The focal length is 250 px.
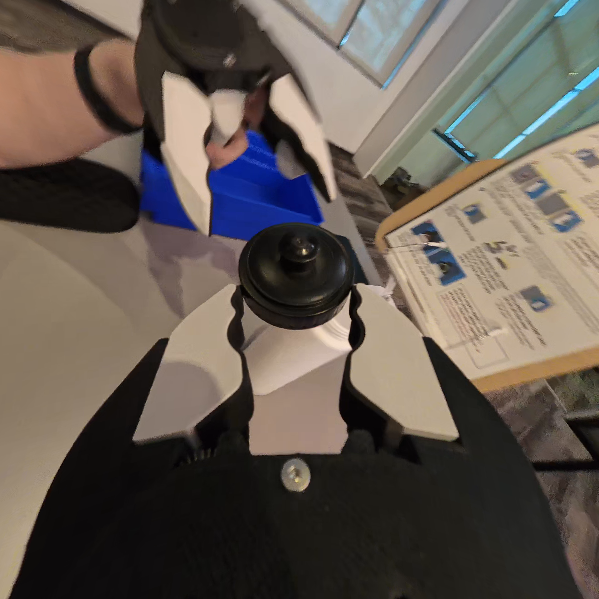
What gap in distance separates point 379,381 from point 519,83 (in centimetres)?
519.4

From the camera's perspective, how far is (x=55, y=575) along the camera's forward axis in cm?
4.1

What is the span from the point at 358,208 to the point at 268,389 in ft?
8.95

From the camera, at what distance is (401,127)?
2876 mm

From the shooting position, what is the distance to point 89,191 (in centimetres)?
34.8

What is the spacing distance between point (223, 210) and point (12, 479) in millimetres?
367

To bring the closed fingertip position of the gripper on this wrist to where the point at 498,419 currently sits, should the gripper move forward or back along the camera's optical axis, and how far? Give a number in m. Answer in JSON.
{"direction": "back", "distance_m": 0.081}

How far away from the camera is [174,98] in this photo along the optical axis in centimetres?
15.0

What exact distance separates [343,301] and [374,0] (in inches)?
133.58

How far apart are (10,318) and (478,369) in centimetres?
57.3

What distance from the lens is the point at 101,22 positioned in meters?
1.86

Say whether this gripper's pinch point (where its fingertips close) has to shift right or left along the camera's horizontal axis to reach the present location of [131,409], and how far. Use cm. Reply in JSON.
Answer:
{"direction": "left", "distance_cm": 4.3}

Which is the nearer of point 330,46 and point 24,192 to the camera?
point 24,192

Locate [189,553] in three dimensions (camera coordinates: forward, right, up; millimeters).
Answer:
(41, -18, -41)

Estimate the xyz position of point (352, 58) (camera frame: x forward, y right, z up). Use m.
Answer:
(2.515, 0.526, 2.409)

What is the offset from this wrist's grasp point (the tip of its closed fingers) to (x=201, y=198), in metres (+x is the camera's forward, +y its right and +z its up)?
(0.008, -0.058, 0.055)

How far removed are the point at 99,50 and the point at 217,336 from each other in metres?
0.28

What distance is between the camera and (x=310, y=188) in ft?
1.70

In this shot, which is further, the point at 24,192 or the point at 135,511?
the point at 24,192

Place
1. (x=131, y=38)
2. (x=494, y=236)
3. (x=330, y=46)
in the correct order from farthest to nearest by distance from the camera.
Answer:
(x=330, y=46)
(x=131, y=38)
(x=494, y=236)

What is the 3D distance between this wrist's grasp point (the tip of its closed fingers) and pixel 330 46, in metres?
3.23

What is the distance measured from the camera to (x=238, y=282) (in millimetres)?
430

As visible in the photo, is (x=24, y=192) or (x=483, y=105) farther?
(x=483, y=105)

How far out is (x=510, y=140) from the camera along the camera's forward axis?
4.13m

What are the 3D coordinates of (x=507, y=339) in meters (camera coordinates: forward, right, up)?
(0.356, 0.295, -0.056)

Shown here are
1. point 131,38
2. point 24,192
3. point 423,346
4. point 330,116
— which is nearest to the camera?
point 423,346

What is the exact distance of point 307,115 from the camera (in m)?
0.19
